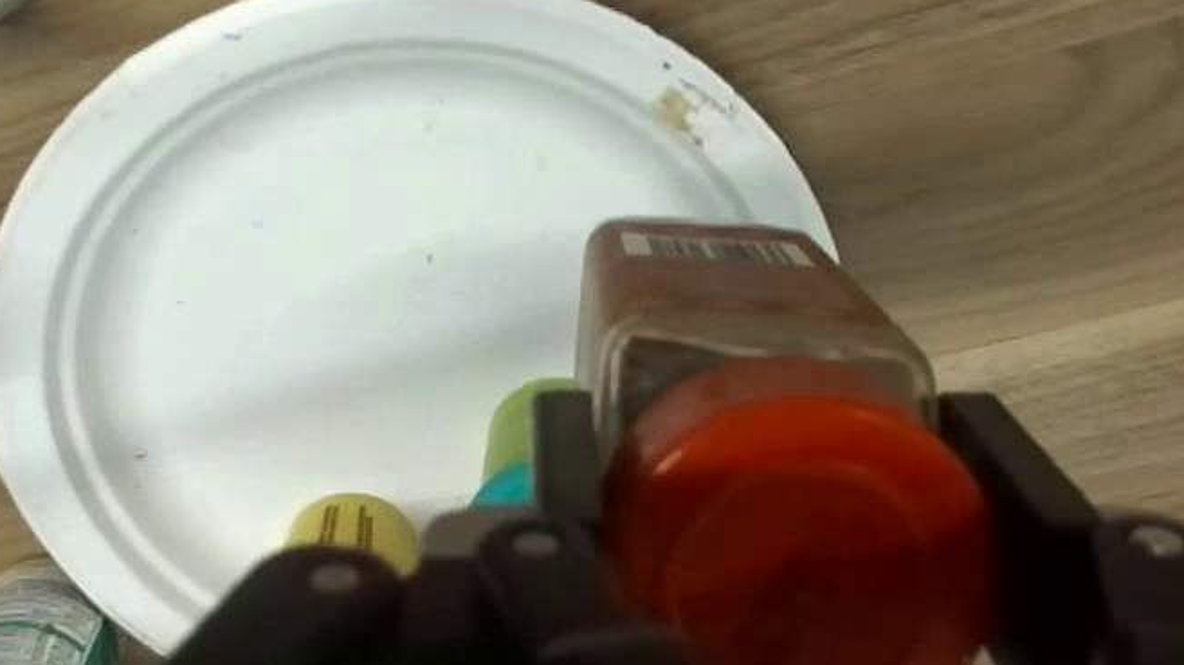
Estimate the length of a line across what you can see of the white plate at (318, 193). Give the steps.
Actual span ≈ 20.0 cm
Edge pixels: (8, 486), (649, 30)
Span in the image = √((649 - 8)² + (486 - 30)²) = 787 px
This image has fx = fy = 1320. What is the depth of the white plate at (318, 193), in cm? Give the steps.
Distance = focal length · actual span / span in the image = 1320 · 20.0 / 787 = 33.5 cm
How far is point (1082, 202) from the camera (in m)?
0.338
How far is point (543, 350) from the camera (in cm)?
35.0
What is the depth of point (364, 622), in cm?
11.3
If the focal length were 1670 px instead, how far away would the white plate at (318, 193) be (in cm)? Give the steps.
Distance = focal length · actual span / span in the image = 1670 · 20.0 / 787 = 42.4 cm
